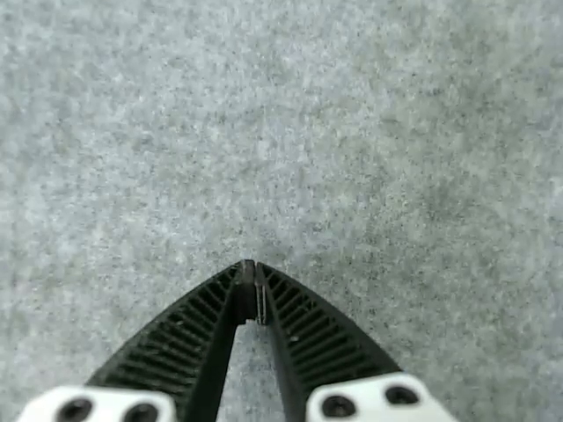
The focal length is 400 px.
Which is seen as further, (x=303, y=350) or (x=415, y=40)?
(x=415, y=40)

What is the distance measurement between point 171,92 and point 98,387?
0.113 metres

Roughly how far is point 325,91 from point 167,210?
0.077 meters

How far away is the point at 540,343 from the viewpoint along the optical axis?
148 millimetres

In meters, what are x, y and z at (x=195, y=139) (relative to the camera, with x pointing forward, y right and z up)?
(0.157, -0.030, 0.026)

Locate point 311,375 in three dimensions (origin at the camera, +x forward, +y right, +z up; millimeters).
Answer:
(82, 8, -35)

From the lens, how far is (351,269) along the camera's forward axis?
0.151 m

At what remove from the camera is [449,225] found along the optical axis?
0.153 metres

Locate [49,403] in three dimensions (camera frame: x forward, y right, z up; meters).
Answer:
(0.072, -0.040, -0.036)

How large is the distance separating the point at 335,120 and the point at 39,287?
5.11 inches

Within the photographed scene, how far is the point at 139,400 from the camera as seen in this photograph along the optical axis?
0.072 meters

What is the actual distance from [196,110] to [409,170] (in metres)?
0.086

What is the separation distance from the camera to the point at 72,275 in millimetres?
152

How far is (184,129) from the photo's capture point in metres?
0.157

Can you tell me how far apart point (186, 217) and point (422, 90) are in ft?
0.343

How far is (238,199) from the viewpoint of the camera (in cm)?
15.4

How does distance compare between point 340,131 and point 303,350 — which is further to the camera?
point 340,131

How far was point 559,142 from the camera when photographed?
0.507ft

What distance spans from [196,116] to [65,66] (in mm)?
56

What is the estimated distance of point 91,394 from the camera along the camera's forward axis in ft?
0.243
